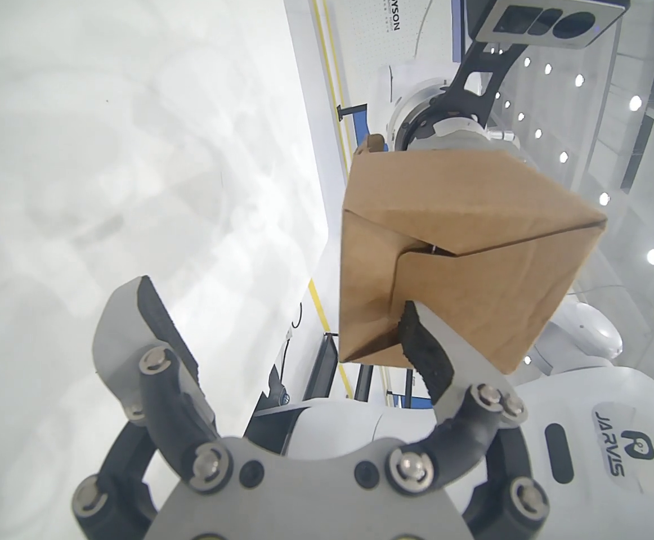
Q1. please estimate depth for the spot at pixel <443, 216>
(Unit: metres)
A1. The depth is 0.09 m.

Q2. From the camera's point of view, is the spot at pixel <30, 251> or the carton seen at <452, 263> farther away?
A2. The spot at pixel <30, 251> is deeper.

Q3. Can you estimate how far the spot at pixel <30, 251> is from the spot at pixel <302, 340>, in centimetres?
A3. Around 188 cm, point to point.

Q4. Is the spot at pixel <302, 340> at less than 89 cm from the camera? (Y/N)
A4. N

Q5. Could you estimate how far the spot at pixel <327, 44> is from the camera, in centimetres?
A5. I'd estimate 239 cm.

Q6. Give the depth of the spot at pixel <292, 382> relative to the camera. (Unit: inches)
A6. Maybe 71 in.

